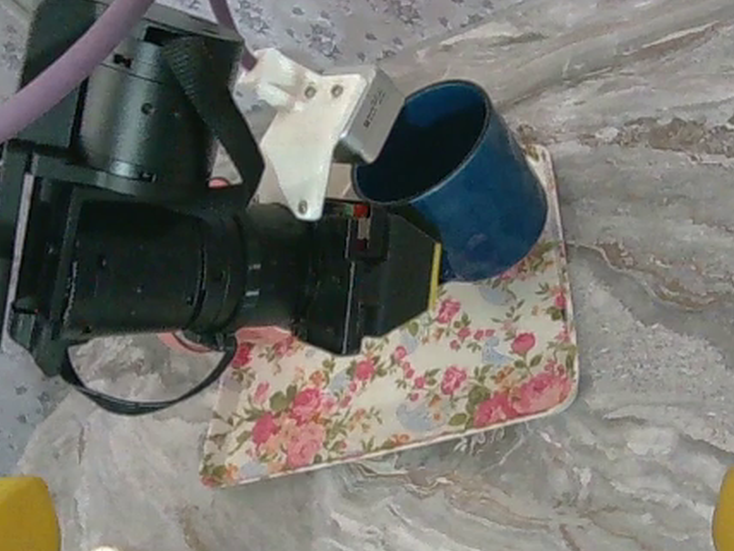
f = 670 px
<question>depth of the spot at 667,397
a. 334 mm
b. 136 mm
c. 525 mm
d. 213 mm</question>
<answer>a</answer>
<question>Looking at this photo, would you say the spot at 561,296 is nearer to the camera than the spot at 350,332?
a. Yes
b. No</question>
<answer>b</answer>
<question>I'd like the distance from the camera to the spot at 631,181.
a. 3034 mm
b. 816 mm
c. 1573 mm
d. 423 mm</question>
<answer>d</answer>
<question>Tell me the distance from the camera to the spot at 117,146.
a. 217 mm
b. 424 mm</question>
<answer>a</answer>
<question>what is distance of the spot at 585,363 to the camera
a. 956 mm
b. 373 mm
c. 233 mm
d. 597 mm</question>
<answer>b</answer>
<question>Work out how far the spot at 343,438 is from the camera's viewpoint.
a. 448 mm
b. 930 mm</question>
<answer>a</answer>
